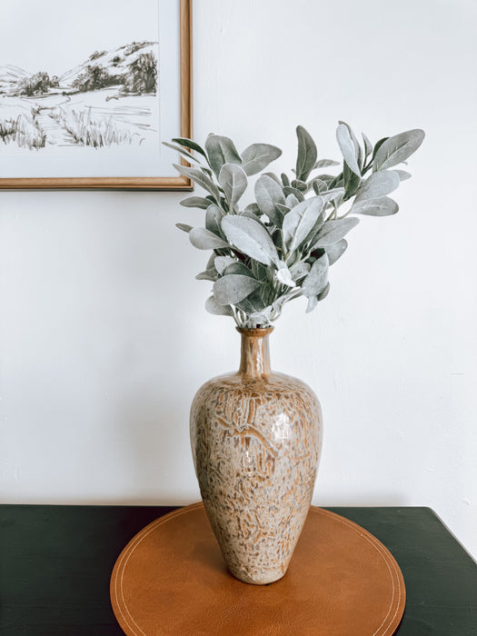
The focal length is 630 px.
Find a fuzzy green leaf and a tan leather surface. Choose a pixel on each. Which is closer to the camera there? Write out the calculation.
Fuzzy green leaf: at (250, 238), depth ≈ 68.8 cm
Tan leather surface: at (225, 604), depth ≈ 76.4 cm
Comparison: 68.8 < 76.4
Answer: fuzzy green leaf
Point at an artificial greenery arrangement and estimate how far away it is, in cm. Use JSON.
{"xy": [283, 216], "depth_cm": 71.0}
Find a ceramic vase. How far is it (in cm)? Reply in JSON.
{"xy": [256, 460], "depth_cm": 73.8}
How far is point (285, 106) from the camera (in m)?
1.00
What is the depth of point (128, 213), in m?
1.03
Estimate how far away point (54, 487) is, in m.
1.09
